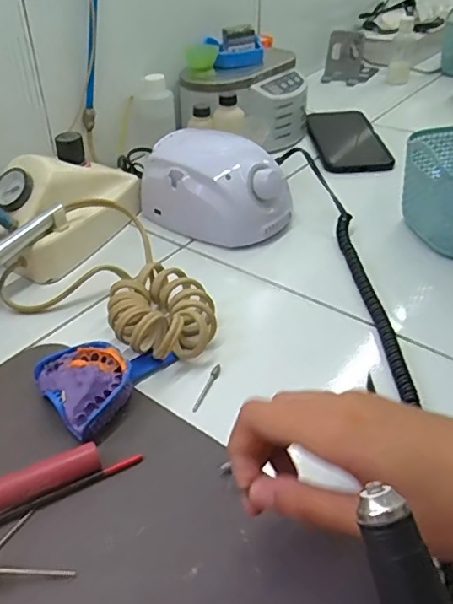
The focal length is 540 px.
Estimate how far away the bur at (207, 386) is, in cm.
38.5
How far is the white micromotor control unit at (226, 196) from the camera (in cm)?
55.4
